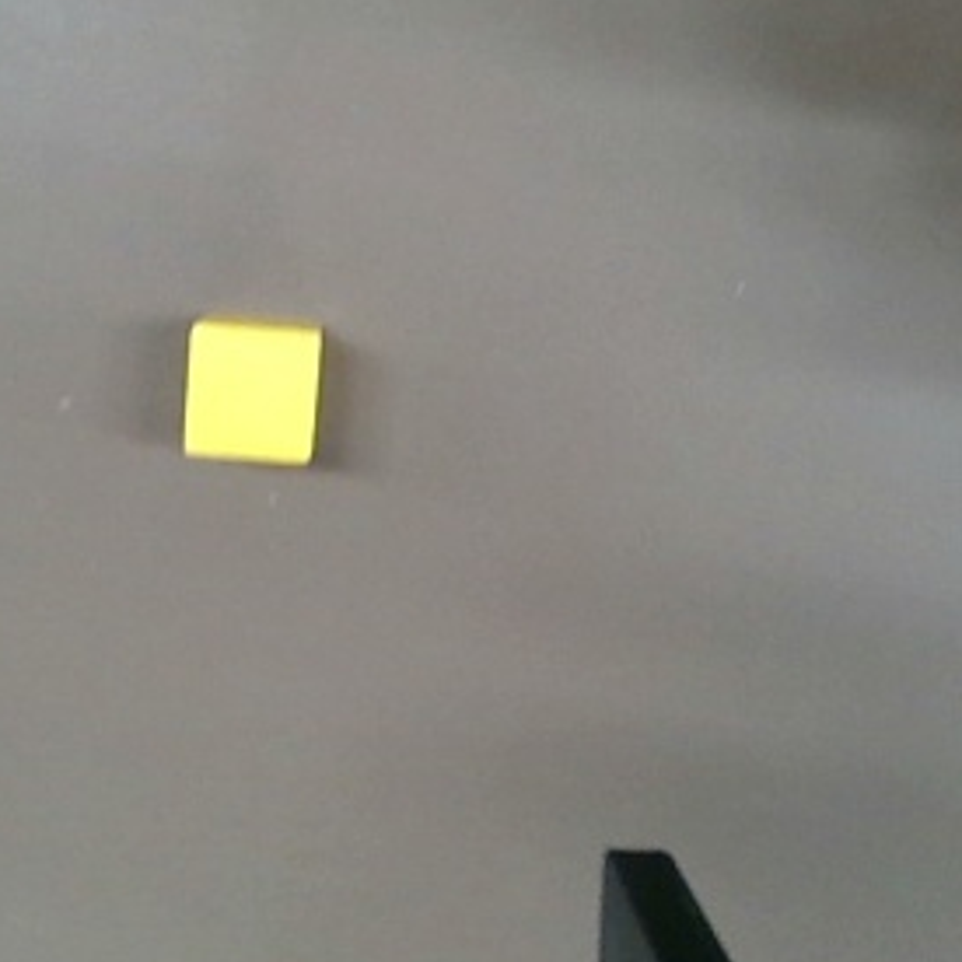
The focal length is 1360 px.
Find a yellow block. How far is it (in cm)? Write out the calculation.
Pixel: (253, 369)
Endpoints: (248, 459), (257, 323)
Size in pixels = √((257 − 248)² + (459 − 323)²) = 136 px
Real size ≈ 5.2 cm
Depth = focal length × real size ÷ size in pixels = 1360 × 5.2 ÷ 136 = 52.0 cm
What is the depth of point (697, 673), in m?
0.574
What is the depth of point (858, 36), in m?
0.539
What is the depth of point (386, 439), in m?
0.566
